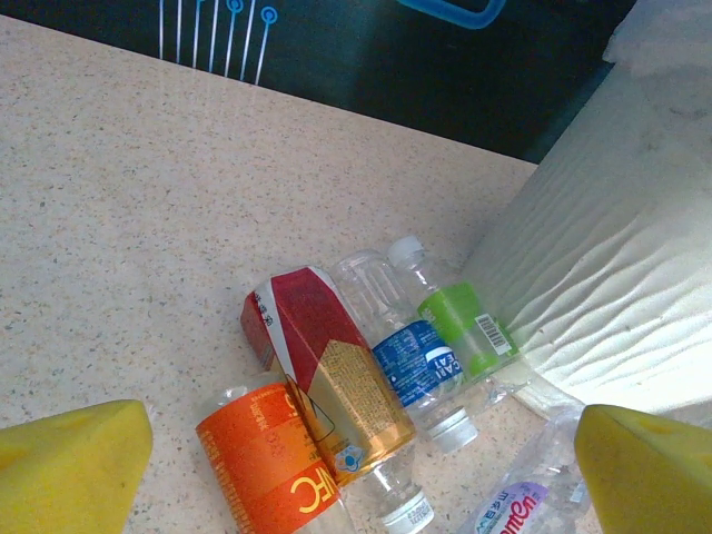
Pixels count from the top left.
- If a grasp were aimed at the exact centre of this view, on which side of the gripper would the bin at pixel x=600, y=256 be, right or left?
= right
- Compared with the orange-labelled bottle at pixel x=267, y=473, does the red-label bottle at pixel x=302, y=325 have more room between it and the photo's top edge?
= no
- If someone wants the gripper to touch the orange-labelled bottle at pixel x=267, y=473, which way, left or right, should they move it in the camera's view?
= left
